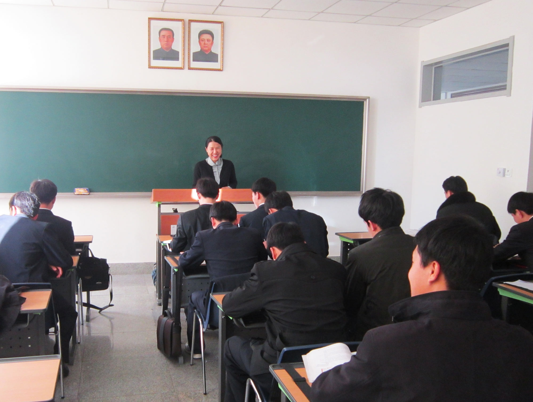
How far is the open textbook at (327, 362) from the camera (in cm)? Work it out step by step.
Endpoints: (307, 378), (355, 351)
True size ≈ 16.8 cm
Size in pixels = √((355 − 307)² + (378 − 351)²) = 55 px
Focal length ≈ 470 px
Distance from the camera = focal length × true size / size in pixels = 470 × 16.8 / 55 = 143.6 cm
